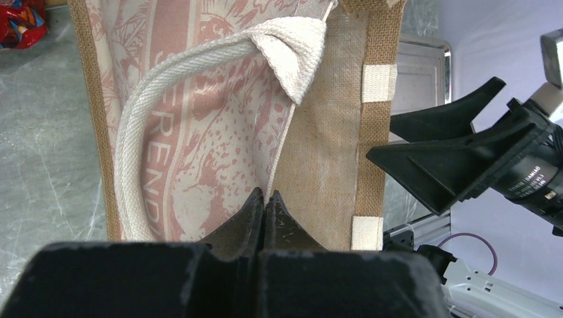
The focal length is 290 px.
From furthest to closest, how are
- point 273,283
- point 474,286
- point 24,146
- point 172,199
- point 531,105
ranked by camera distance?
point 474,286 > point 24,146 > point 531,105 > point 172,199 > point 273,283

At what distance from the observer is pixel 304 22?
123 mm

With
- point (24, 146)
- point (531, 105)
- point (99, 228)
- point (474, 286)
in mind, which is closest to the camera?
point (531, 105)

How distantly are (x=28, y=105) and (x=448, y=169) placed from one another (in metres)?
0.426

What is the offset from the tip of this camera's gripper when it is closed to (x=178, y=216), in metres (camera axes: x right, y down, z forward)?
(-0.061, 0.020, 0.039)

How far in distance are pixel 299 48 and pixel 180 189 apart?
0.119m

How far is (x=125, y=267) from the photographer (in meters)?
0.032

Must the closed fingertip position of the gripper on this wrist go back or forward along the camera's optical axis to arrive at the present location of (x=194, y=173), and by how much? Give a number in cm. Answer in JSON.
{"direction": "forward", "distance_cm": 3.4}

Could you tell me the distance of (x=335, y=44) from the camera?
0.274 m

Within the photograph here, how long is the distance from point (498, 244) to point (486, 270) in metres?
0.084

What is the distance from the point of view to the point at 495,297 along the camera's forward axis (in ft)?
1.510

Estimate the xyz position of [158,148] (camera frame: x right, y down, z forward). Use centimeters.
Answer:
(-8.2, -0.8, 19.0)

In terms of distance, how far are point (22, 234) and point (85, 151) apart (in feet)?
0.359

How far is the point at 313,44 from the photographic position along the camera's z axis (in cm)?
12.0

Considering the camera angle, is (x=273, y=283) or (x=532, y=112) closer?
(x=273, y=283)

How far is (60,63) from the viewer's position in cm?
32.2

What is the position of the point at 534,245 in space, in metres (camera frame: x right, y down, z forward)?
(0.588, 0.197, 0.657)

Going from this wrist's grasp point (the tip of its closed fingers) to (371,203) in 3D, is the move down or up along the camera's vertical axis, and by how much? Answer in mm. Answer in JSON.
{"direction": "down", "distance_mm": 29}

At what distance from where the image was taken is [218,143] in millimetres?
179

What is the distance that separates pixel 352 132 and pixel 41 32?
1.041 ft

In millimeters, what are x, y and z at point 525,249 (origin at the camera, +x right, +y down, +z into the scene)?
(580, 211, 672)

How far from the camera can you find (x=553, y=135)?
229 mm

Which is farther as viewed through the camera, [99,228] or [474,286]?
[474,286]

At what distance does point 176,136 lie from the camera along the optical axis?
0.619ft

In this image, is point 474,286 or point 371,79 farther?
point 474,286

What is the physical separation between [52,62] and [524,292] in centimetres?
73.0

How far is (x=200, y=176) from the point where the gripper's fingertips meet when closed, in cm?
5.5
